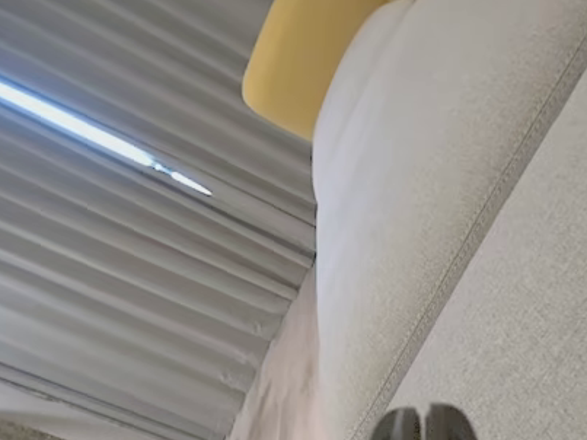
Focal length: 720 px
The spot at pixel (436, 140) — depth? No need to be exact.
About 71 centimeters.
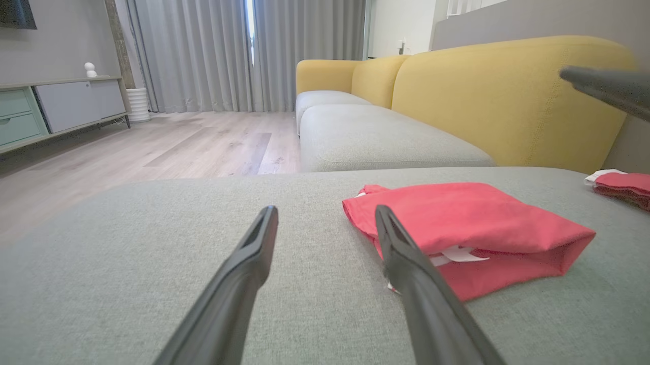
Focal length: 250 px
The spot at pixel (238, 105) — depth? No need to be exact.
About 350 centimeters.
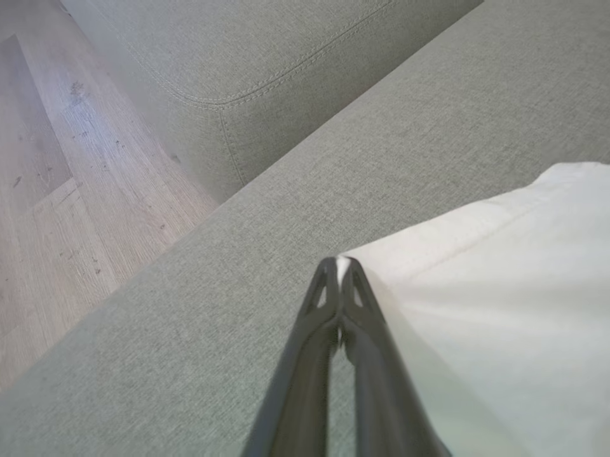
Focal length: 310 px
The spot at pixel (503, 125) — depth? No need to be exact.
About 16 centimeters.
